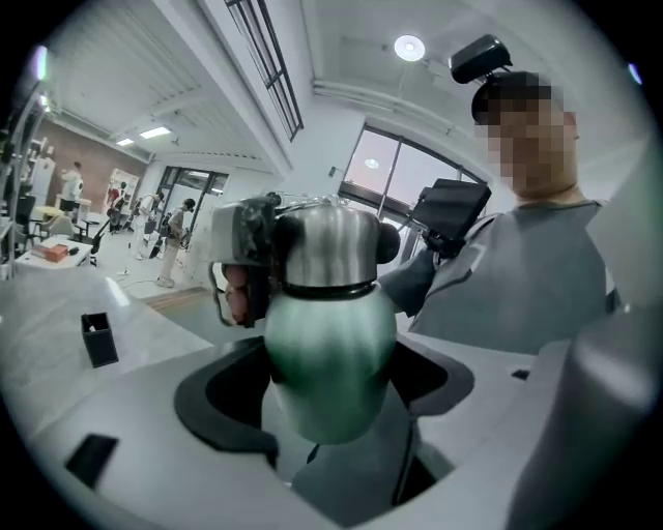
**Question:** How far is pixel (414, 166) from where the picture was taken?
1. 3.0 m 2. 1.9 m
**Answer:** 1

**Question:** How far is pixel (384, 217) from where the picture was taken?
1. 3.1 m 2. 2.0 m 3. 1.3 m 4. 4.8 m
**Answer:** 1

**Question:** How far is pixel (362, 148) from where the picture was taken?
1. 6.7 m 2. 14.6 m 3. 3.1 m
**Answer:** 3

